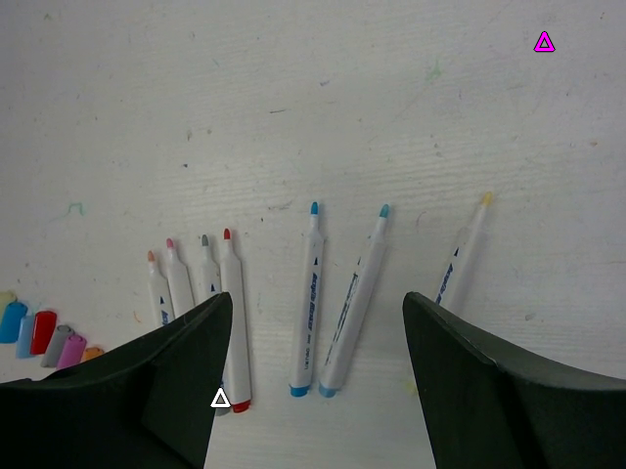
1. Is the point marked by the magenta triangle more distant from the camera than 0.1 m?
Yes
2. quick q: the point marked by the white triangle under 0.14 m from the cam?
No
